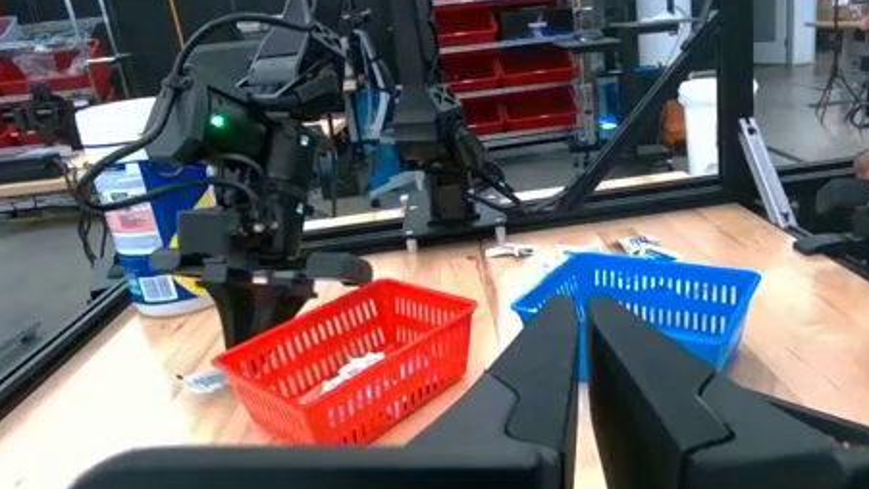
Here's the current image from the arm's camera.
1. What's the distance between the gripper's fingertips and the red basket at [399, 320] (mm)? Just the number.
418
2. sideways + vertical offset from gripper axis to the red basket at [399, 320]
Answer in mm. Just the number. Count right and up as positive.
[-115, -195]
